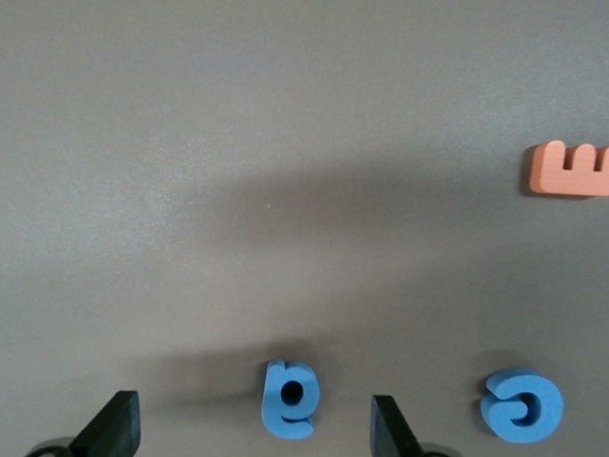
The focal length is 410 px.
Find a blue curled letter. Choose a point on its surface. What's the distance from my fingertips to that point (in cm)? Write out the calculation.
Where the fingertips would meet: pixel (255, 416), depth ≈ 16.4 cm
Blue curled letter: pixel (291, 388), depth ≈ 18.4 cm
Ahead = object depth - fingertip depth = 18.4 - 16.4 = 2.0 cm
Right of the fingertips ≈ 1.5 cm
Down from the fingertips ≈ -0.5 cm
Total distance = √(ahead² + right² + down²) = √(2.0² + 1.5² + (-0.5)²) = 2.5 cm
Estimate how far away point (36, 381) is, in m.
0.184
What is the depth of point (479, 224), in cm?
17.3
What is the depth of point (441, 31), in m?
0.163
